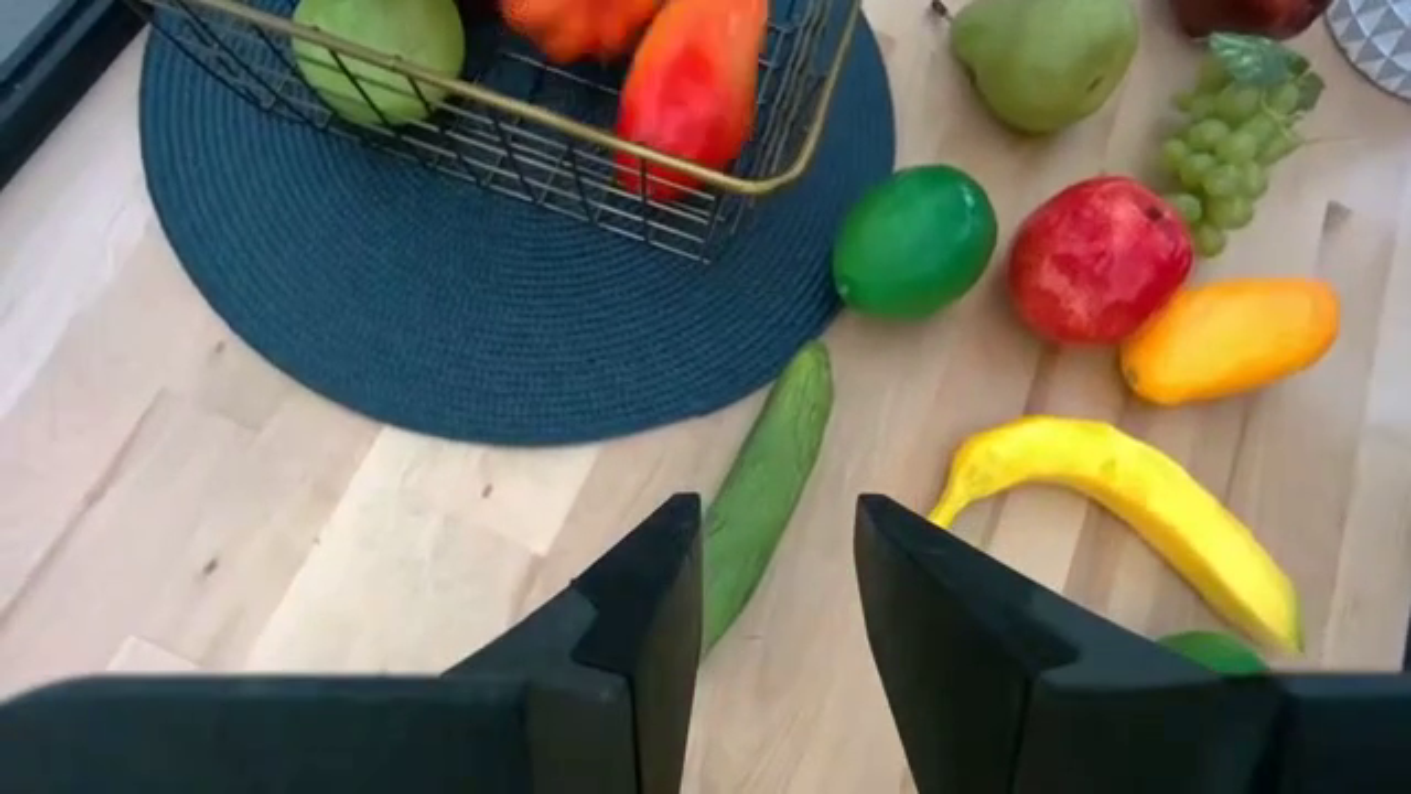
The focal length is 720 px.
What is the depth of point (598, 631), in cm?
6.4
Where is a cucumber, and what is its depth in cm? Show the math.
Pixel: (757, 499)
Opposite edges: (727, 481), (790, 513)
Size in the image = √((790 − 727)² + (513 − 481)²) = 71 px
True size ≈ 3.0 cm
Depth = focal length × true size / size in the image = 720 × 3.0 / 71 = 30.4 cm
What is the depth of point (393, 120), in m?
0.33
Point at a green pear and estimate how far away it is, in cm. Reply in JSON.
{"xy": [1046, 51], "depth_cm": 35.3}
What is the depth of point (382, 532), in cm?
31.1
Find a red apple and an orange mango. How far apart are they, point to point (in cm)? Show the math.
Red apple: at (1099, 250), depth ≈ 32.1 cm
Orange mango: at (1237, 331), depth ≈ 34.2 cm
Offset in the image plane ≈ 8.7 cm
Depth offset = 34.2 − 32.1 = 2.1 cm
Straight-line distance = √(offset in the image plane² + depth offset²) = √(8.7² + 2.1²) = 8.9 cm
